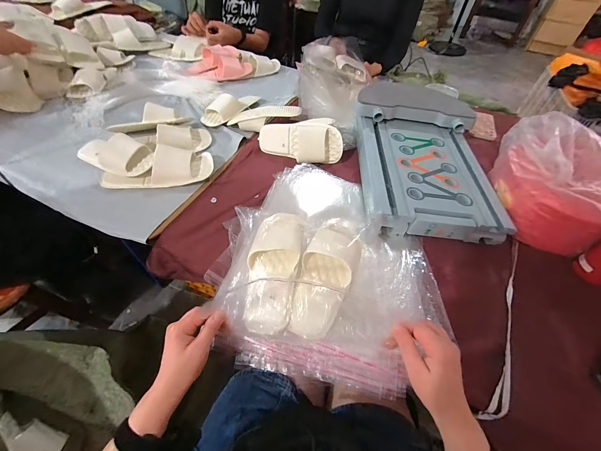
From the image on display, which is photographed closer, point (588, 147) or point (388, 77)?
point (588, 147)

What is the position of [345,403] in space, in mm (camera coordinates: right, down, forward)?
(88, 348, 515)

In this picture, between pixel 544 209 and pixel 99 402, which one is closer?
pixel 544 209

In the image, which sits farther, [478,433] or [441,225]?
[441,225]

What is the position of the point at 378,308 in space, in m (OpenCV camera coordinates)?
(0.135, 0.143, 0.453)

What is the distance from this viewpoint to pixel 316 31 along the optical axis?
1.36 metres

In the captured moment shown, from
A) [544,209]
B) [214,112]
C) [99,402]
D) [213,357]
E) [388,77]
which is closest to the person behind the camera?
[544,209]

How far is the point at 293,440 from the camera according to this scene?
400 mm

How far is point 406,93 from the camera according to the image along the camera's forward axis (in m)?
0.76

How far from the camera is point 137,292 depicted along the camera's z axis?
1248mm

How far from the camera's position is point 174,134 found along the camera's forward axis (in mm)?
751

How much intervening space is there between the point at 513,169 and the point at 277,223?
1.766ft

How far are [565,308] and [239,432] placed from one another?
0.62 m

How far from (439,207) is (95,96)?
1.13m

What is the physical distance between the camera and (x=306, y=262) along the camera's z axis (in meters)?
0.50

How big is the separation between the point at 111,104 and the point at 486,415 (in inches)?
49.46

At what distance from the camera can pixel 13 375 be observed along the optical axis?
564 millimetres

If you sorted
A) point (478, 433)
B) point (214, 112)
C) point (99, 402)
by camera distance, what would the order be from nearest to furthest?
point (478, 433) → point (99, 402) → point (214, 112)

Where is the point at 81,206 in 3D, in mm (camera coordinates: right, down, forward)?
(-554, -48, 667)

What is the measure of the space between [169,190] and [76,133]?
1.413ft

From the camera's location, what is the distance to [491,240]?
1.981ft

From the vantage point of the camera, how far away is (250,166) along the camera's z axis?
747mm

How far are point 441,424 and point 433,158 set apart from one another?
579 millimetres
